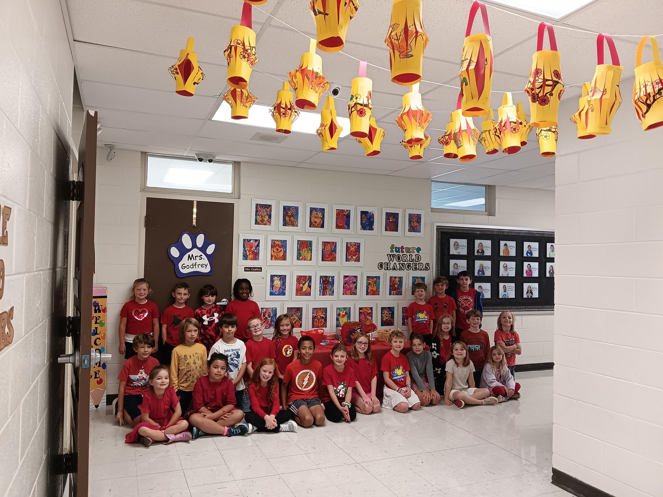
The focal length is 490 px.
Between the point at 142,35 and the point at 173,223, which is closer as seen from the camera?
the point at 142,35

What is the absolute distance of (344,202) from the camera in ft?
19.8

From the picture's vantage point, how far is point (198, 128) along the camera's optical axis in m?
4.12

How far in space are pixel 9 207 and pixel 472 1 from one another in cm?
186

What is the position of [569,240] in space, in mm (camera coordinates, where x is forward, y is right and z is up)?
(3156, 1534, 52)

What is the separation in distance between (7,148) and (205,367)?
3.66 meters

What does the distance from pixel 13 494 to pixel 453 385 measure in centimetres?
466

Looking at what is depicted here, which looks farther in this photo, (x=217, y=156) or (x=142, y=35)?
(x=217, y=156)

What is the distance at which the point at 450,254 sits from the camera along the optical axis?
6.57m

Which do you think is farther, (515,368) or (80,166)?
(515,368)

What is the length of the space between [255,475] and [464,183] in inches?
189

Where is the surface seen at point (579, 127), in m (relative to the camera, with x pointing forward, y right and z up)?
(1.54, 0.78, 0.38)

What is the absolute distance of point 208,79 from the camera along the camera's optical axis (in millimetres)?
2994

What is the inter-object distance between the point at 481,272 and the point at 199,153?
13.3 ft

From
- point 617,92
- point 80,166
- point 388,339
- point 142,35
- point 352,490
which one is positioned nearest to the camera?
point 617,92

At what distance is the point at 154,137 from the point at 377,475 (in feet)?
11.2

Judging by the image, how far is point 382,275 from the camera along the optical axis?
620 centimetres

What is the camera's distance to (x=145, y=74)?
2.93 m

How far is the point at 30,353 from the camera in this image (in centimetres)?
149

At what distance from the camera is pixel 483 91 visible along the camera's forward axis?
1314mm

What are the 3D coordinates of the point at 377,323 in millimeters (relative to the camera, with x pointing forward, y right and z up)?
(6168, 573, -949)

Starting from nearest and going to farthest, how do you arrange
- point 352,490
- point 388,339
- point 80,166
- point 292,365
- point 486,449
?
point 80,166
point 352,490
point 486,449
point 292,365
point 388,339

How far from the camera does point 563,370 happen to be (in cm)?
316
